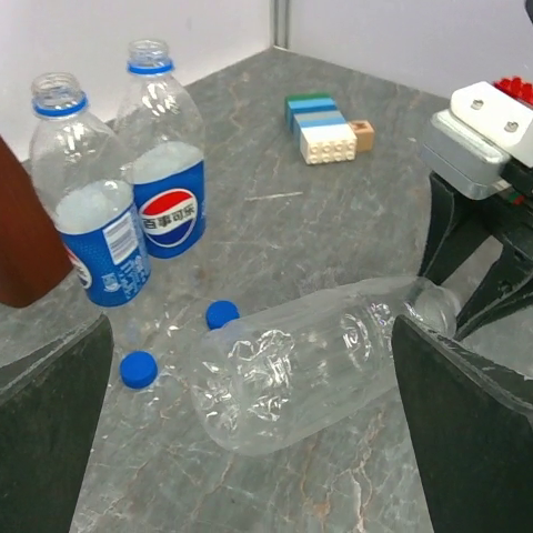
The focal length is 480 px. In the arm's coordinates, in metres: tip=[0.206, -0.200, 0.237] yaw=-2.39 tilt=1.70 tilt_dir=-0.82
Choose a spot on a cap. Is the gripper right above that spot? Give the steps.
Cap: at (138, 365)
Going straight down, the gripper lands: below the image
Gap right in the image ≈ -0.104 m
Gap up in the image ≈ 0.138 m
Image right, in the arm's axes = (cos(yaw), sin(yaw)) = (cos(-2.39), sin(-2.39)) = (-0.731, -0.683)
Image up, in the arm's axes = (-sin(yaw), cos(yaw)) = (0.683, -0.731)
Move = gap right × image right + gap up × image up = -0.104 × (-0.731, -0.683) + 0.138 × (0.683, -0.731) = (0.170, -0.030) m
Goal = tip + move = (0.206, -0.200) + (0.170, -0.030) = (0.376, -0.230) m
Distance to move = √(0.170² + (-0.030)²) = 0.173 m
Lined up (within 0.02 m)? 0.173 ≥ 0.02, so no
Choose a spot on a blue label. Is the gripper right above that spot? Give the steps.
Blue label: at (108, 255)
Going straight down, the gripper lands: below the image
Gap right in the image ≈ -0.106 m
Gap up in the image ≈ 0.157 m
Image right, in the arm's axes = (cos(yaw), sin(yaw)) = (cos(-2.39), sin(-2.39)) = (-0.731, -0.683)
Image up, in the arm's axes = (-sin(yaw), cos(yaw)) = (0.683, -0.731)
Move = gap right × image right + gap up × image up = -0.106 × (-0.731, -0.683) + 0.157 × (0.683, -0.731) = (0.185, -0.042) m
Goal = tip + move = (0.206, -0.200) + (0.185, -0.042) = (0.391, -0.242) m
Distance to move = √(0.185² + (-0.042)²) = 0.190 m
Lined up (within 0.02 m)? 0.190 ≥ 0.02, so no
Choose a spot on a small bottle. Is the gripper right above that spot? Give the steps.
Small bottle: at (79, 158)
Going straight down, the gripper lands: below the image
Gap right in the image ≈ -0.108 m
Gap up in the image ≈ 0.165 m
Image right, in the arm's axes = (cos(yaw), sin(yaw)) = (cos(-2.39), sin(-2.39)) = (-0.731, -0.683)
Image up, in the arm's axes = (-sin(yaw), cos(yaw)) = (0.683, -0.731)
Move = gap right × image right + gap up × image up = -0.108 × (-0.731, -0.683) + 0.165 × (0.683, -0.731) = (0.192, -0.047) m
Goal = tip + move = (0.206, -0.200) + (0.192, -0.047) = (0.398, -0.247) m
Distance to move = √(0.192² + (-0.047)²) = 0.198 m
Lined up (within 0.02 m)? 0.198 ≥ 0.02, so no
